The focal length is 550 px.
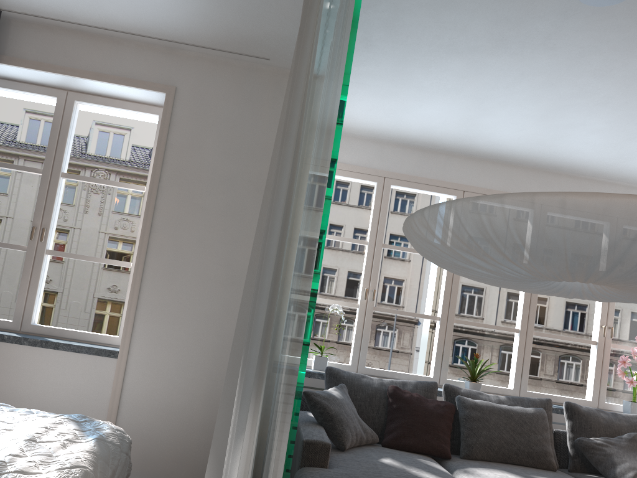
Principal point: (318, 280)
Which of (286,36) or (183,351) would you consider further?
(183,351)

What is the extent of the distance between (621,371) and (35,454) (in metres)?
4.40

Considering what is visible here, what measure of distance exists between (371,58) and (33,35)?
2.17 m

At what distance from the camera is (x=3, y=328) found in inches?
142

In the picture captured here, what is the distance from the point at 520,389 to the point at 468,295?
50.8 meters

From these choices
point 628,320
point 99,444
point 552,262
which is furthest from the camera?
point 628,320

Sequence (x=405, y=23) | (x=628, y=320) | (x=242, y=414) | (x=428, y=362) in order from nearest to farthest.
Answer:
(x=242, y=414) < (x=405, y=23) < (x=628, y=320) < (x=428, y=362)

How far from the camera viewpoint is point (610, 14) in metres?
2.58

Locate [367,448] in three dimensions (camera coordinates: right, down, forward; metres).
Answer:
(0.31, 1.05, 3.45)

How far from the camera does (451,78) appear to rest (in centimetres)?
342

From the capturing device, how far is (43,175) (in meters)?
3.69

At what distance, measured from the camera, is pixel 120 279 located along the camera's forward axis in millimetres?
60941

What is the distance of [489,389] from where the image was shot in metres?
4.56

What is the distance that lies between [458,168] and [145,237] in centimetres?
267

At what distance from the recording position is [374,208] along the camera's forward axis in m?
4.59

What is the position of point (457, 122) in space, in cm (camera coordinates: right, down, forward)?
(103, -117, 406)

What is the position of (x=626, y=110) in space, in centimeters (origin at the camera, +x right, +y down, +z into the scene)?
(195, -108, 349)

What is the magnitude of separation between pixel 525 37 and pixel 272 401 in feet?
7.66

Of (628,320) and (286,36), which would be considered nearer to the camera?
(286,36)

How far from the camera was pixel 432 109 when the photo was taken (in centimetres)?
390

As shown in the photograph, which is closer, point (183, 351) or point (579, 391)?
point (183, 351)

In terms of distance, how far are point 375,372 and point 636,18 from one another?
294 cm

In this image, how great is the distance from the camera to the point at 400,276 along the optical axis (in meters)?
58.7
